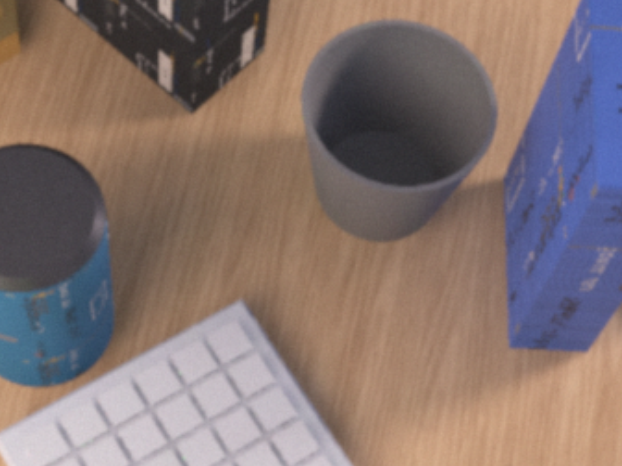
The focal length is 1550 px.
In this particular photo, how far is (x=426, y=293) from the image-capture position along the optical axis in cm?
75.8

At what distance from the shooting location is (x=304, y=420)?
2.333ft

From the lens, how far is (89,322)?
2.220 feet

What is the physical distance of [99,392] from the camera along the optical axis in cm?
70.9

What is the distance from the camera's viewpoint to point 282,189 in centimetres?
77.6

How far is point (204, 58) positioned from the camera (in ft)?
2.458

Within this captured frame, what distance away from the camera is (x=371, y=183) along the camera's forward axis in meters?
0.688

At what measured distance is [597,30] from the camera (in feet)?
2.034

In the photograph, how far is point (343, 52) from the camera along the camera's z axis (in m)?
0.727
